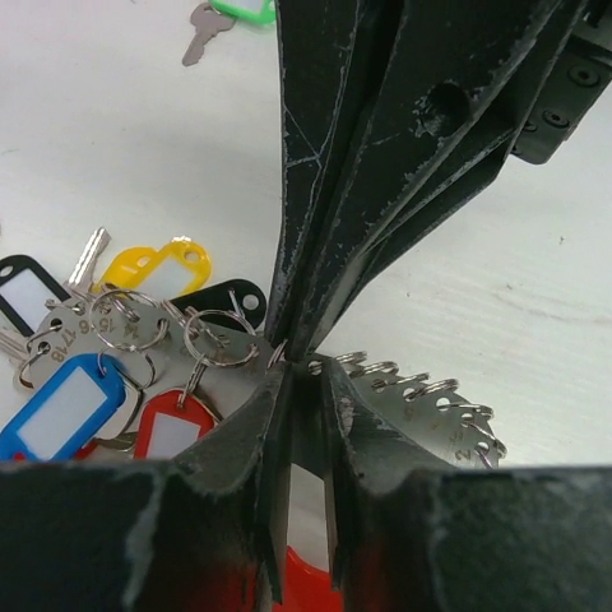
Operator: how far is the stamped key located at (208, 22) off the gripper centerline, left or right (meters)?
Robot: Left: 0.055 metres.
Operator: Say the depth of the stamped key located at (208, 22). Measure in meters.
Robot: 0.278 metres.
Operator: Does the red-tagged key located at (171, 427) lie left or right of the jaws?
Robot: Left.
